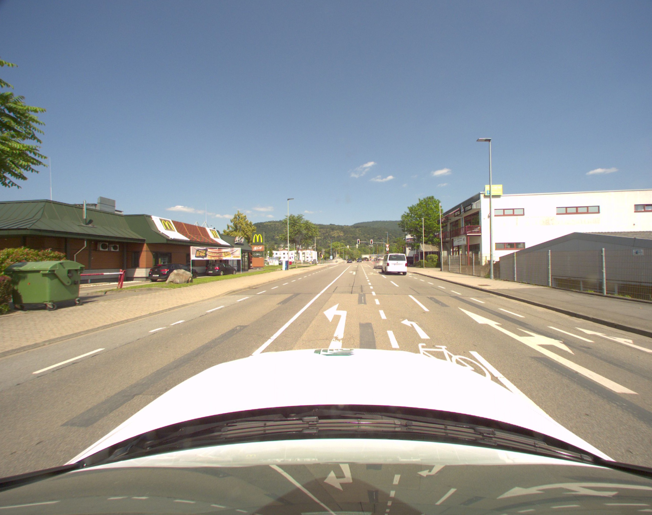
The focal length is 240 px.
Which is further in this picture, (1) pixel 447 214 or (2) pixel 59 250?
(1) pixel 447 214

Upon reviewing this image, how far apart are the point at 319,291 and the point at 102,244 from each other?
17.4 meters

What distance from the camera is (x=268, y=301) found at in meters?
8.89

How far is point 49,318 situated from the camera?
251 inches

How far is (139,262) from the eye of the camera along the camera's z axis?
69.2 ft

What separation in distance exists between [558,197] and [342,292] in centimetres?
3202

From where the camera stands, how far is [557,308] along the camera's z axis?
720cm

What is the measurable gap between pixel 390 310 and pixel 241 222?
176 feet

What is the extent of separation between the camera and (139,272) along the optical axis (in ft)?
64.2

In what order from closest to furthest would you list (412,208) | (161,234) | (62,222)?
(62,222) < (161,234) < (412,208)

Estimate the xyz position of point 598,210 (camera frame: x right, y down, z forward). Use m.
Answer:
(30.30, -5.05, 27.64)

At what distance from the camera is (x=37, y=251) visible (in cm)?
1319

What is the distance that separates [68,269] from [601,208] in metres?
43.8

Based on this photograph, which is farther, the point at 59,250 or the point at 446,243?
the point at 446,243

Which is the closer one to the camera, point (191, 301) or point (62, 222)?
point (191, 301)

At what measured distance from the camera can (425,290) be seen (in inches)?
453

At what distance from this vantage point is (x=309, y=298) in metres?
9.23

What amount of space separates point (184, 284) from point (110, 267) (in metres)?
10.4

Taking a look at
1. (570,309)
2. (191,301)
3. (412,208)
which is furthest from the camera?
(412,208)

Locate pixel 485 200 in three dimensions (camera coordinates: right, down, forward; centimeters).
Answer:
(1841, -657, 2895)

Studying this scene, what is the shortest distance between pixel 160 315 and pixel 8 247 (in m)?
17.1

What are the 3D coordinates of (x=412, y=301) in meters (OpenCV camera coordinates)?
(2.92, 1.58, 8.64)

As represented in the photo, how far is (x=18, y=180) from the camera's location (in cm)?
657
